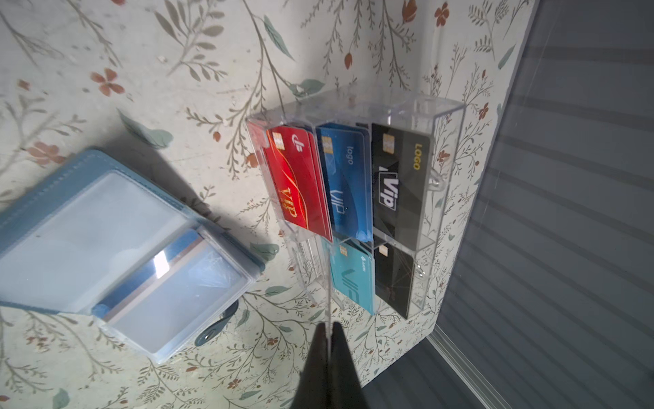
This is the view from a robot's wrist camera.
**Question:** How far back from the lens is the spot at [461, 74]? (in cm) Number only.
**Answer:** 24.9

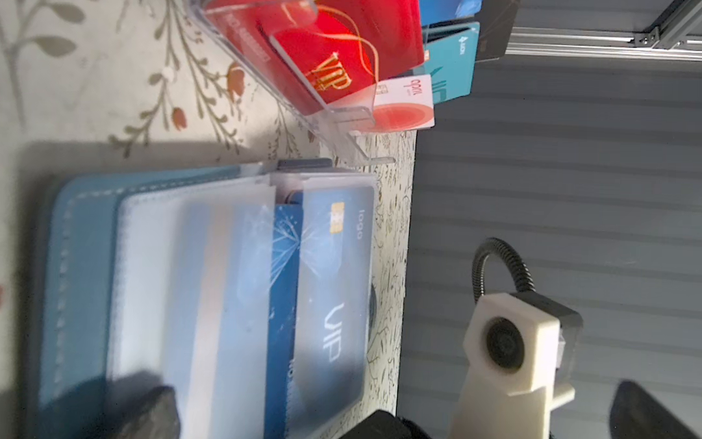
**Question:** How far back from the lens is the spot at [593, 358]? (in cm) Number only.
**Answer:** 74.4

